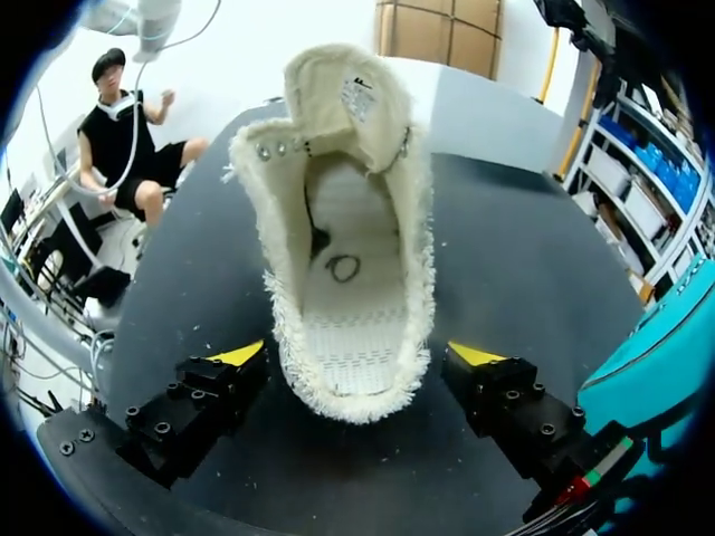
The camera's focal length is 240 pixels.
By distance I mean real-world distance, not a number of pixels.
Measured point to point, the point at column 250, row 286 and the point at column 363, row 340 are 0.088 metres apart.
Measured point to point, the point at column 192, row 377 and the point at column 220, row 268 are 0.120 metres apart.
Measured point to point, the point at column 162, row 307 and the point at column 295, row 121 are 0.167 metres apart.
